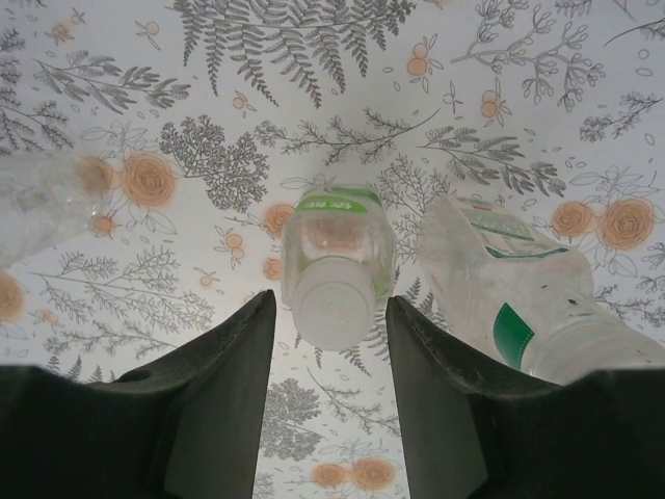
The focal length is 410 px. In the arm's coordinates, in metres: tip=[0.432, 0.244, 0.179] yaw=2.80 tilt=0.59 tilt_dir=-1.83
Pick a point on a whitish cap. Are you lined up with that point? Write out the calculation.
Whitish cap: at (335, 296)
Where the gripper would land: (330, 293)
Offset right in the picture ~ 0.002 m
Offset up in the picture ~ -0.002 m
Picture right, in the arm's axes = (cos(yaw), sin(yaw)) = (cos(2.80), sin(2.80)) = (-0.942, 0.335)
Picture up, in the arm's axes = (-sin(yaw), cos(yaw)) = (-0.335, -0.942)
Move = offset right * picture right + offset up * picture up = 0.002 * (-0.942, 0.335) + (-0.002) * (-0.335, -0.942) = (-0.001, 0.003) m
Goal = tip + move = (0.432, 0.244) + (-0.001, 0.003) = (0.431, 0.247) m
Length of the move = sqrt((-0.001)**2 + 0.003**2) = 0.003 m
Lined up (within 0.02 m)? 0.003 < 0.02, so yes
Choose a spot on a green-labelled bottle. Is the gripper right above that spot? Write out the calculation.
Green-labelled bottle: at (335, 234)
Where the gripper would land: (330, 293)
Offset right in the picture ~ -0.001 m
Offset up in the picture ~ 0.012 m
Picture right, in the arm's axes = (cos(yaw), sin(yaw)) = (cos(2.80), sin(2.80)) = (-0.942, 0.335)
Picture up, in the arm's axes = (-sin(yaw), cos(yaw)) = (-0.335, -0.942)
Move = offset right * picture right + offset up * picture up = -0.001 * (-0.942, 0.335) + 0.012 * (-0.335, -0.942) = (-0.003, -0.012) m
Goal = tip + move = (0.432, 0.244) + (-0.003, -0.012) = (0.429, 0.232) m
Length of the move = sqrt((-0.003)**2 + (-0.012)**2) = 0.012 m
Lined up (within 0.02 m)? 0.012 < 0.02, so yes
